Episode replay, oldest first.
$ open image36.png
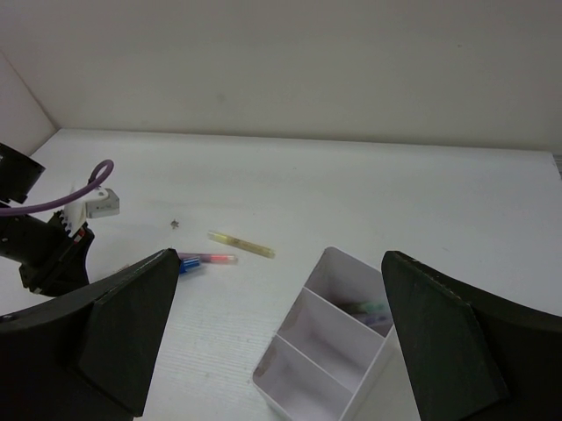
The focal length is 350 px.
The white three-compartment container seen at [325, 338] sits two hundred ninety-five millimetres from the gripper's fingertips.
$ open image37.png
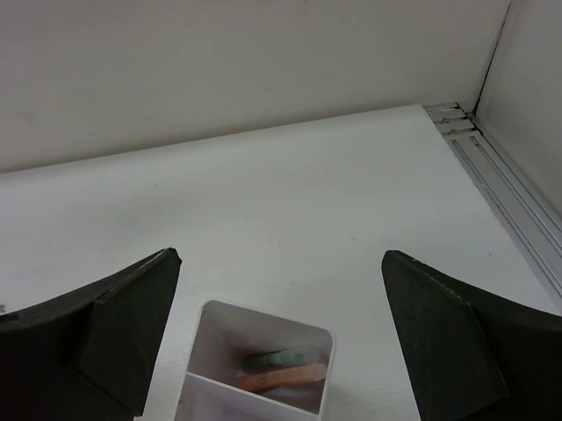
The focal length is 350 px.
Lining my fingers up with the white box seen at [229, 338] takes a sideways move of forty millimetres to the left.
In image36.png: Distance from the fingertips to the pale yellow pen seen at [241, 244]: three hundred ninety-eight millimetres.
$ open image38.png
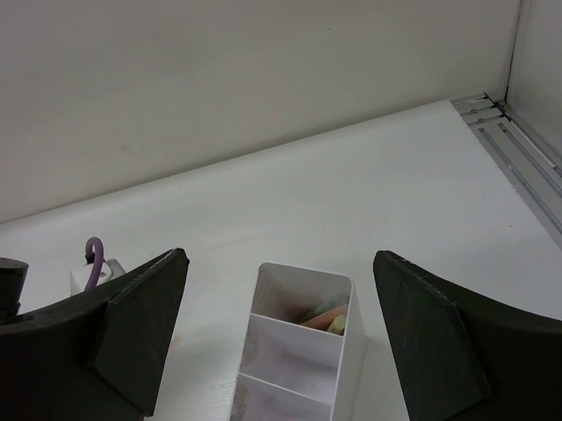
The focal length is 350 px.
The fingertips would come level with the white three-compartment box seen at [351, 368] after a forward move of nineteen millimetres.
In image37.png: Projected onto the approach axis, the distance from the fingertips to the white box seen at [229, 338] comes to twenty-three millimetres.
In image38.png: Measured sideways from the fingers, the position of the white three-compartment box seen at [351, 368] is seventy millimetres to the right.
